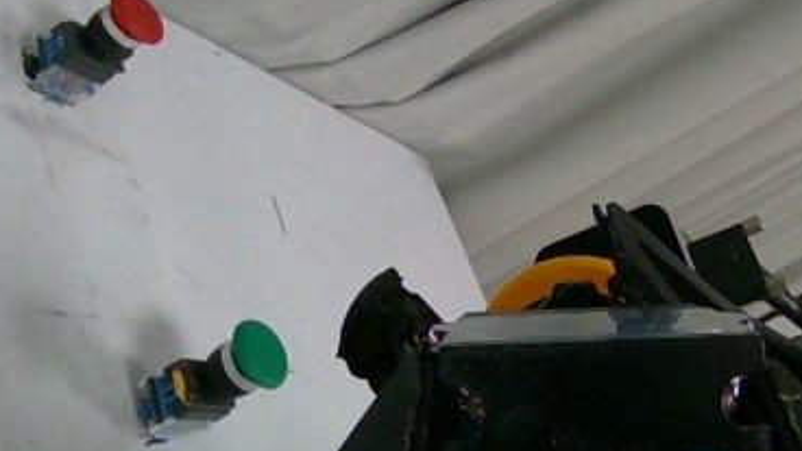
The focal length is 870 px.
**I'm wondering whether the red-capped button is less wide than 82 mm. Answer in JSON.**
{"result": true}

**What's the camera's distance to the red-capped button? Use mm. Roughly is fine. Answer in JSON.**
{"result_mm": 497}

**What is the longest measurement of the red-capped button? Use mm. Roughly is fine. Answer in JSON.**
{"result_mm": 85}

